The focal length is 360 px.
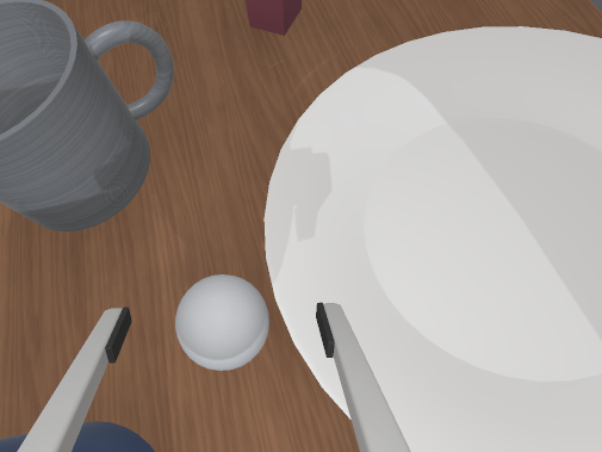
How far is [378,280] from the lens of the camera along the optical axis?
0.618ft

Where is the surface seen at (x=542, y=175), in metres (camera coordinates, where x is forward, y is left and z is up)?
(0.210, -0.123, 0.026)

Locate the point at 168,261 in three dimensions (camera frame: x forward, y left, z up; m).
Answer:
(0.196, 0.076, -0.020)

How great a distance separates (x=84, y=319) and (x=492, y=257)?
214mm

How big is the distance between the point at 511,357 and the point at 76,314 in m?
0.216

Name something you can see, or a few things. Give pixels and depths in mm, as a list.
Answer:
- ball (222, 322): 143 mm
- mug (6, 81): 193 mm
- plate (502, 267): 191 mm

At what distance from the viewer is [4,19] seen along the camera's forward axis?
170 millimetres

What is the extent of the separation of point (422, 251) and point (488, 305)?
37 mm

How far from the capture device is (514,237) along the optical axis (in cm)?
19.7

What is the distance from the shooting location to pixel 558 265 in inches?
7.54

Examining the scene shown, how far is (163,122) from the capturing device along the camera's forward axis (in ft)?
0.769

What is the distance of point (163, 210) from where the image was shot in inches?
8.23

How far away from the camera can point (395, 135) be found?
0.219 m

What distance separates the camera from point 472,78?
0.227m
